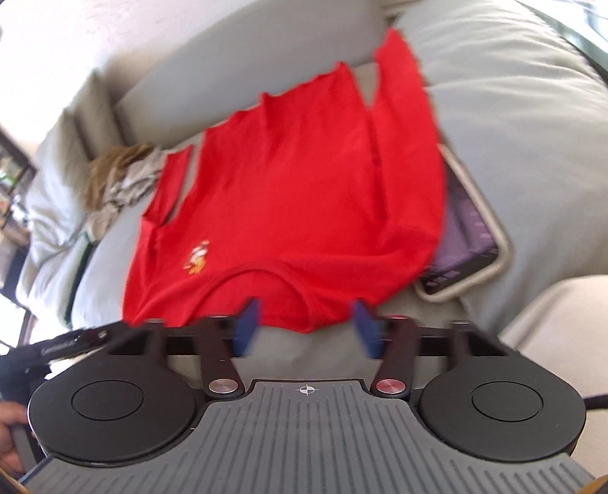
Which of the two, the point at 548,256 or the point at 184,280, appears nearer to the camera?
the point at 548,256

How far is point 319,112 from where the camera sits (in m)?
0.454

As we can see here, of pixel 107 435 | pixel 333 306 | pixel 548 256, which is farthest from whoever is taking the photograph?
pixel 333 306

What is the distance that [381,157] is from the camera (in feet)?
0.968

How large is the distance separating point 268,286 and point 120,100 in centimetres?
99.0

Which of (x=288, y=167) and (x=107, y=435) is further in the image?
(x=288, y=167)

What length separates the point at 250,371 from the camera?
0.233 m

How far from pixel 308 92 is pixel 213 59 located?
31.8cm

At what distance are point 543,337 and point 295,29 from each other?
2.271 feet

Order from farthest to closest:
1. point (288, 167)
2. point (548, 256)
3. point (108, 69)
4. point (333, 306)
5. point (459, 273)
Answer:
point (108, 69) → point (288, 167) → point (333, 306) → point (459, 273) → point (548, 256)

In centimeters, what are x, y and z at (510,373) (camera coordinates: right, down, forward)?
(5.2, 3.4, 5.4)

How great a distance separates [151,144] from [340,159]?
765 mm

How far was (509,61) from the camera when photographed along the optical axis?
216 mm

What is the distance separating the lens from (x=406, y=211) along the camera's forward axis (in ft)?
0.795

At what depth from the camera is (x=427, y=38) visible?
0.346 meters

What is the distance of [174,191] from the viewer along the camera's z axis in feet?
1.776

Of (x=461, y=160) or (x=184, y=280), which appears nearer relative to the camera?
(x=461, y=160)

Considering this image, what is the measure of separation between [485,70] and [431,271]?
24.7 cm

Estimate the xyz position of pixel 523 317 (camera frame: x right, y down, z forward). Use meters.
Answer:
(0.152, 0.055, 0.157)

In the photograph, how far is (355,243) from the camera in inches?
10.13

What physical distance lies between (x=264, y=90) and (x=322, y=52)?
0.561 ft

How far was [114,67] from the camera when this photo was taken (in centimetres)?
71.2

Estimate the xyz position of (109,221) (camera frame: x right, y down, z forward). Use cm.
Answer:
(-58.6, -5.8, 67.7)
